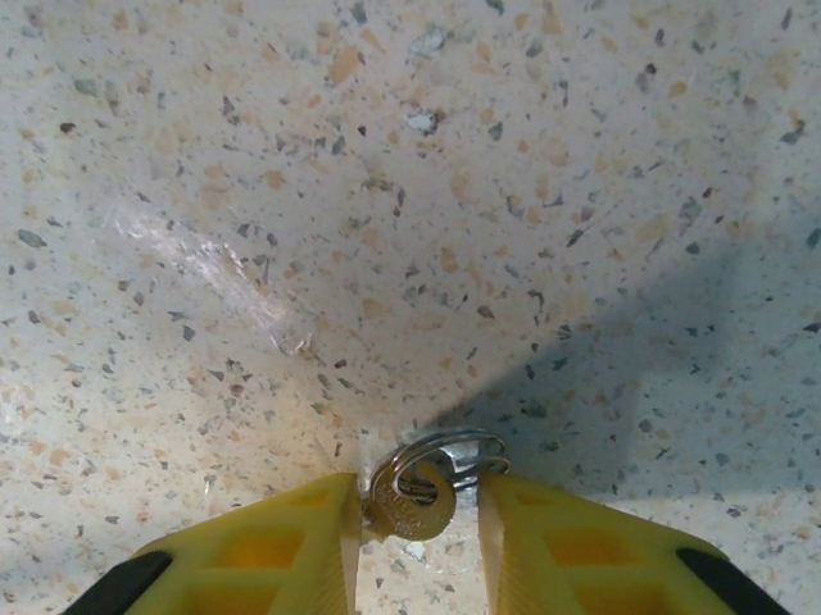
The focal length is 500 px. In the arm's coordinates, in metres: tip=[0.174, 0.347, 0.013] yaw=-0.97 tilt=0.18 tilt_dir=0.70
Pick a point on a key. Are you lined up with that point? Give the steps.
Key: pixel (414, 496)
Going straight down, the gripper lands at: (419, 498)
Error right in the image: about -0.001 m
Error up in the image: about 0.001 m
Image right, in the arm's axes = (cos(yaw), sin(yaw)) = (cos(-0.97), sin(-0.97)) = (0.565, -0.825)
Image up, in the arm's axes = (-sin(yaw), cos(yaw)) = (0.825, 0.565)
Move = error right * image right + error up * image up = -0.001 * (0.565, -0.825) + 0.001 * (0.825, 0.565) = (0.000, 0.001) m
New position = tip + move = (0.174, 0.347) + (0.000, 0.001) = (0.174, 0.348) m
Distance to move = sqrt(0.000^2 + 0.001^2) = 0.001 m
Lined up (within 0.02 m)? 0.001 < 0.02, so yes
